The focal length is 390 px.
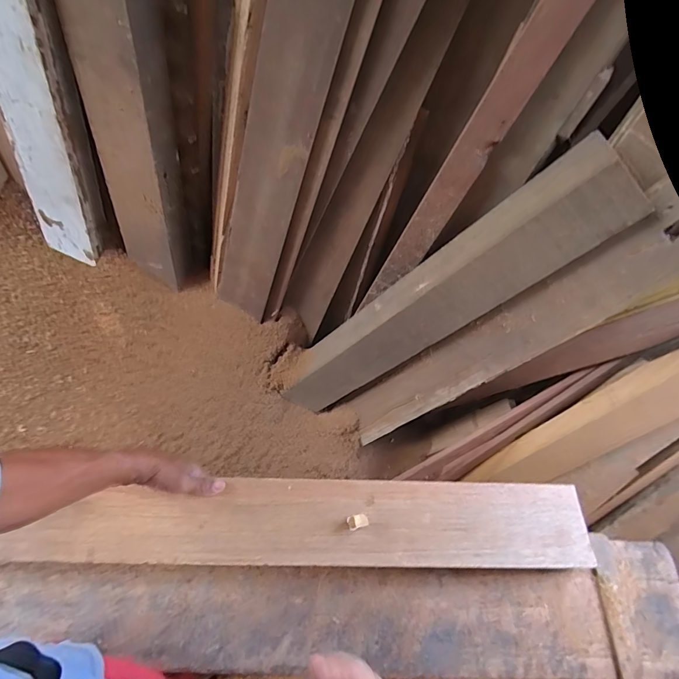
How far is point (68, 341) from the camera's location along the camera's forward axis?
87.0 cm

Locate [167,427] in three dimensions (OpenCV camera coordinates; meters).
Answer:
(-0.388, 0.198, 0.886)

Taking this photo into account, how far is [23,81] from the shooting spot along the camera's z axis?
1.865ft

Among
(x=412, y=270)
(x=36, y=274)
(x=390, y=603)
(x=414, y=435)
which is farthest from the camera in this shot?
(x=414, y=435)

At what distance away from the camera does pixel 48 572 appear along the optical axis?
579 mm

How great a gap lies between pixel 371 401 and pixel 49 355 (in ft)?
2.395

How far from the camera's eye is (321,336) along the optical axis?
901 mm

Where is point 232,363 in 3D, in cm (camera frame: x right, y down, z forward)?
(-23.7, 5.2, 87.0)

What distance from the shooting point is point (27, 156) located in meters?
0.669

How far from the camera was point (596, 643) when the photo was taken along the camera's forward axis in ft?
1.921

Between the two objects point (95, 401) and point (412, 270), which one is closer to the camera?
point (412, 270)

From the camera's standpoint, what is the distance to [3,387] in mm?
869

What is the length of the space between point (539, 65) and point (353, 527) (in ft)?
2.197

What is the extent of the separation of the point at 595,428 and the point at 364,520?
53.6cm

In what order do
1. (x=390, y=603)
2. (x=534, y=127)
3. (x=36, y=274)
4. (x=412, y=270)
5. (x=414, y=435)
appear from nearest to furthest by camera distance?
(x=534, y=127)
(x=390, y=603)
(x=412, y=270)
(x=36, y=274)
(x=414, y=435)

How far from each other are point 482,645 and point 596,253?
0.612 m

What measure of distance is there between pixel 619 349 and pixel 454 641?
0.580m

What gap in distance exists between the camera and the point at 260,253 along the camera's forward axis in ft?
2.421

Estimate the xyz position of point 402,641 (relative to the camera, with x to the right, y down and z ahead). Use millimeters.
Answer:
(92, 444, 579)

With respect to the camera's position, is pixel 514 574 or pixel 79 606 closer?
pixel 79 606

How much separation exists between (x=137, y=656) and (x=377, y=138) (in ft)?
2.697

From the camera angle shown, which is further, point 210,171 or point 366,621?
point 210,171

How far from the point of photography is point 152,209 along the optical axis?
27.73 inches
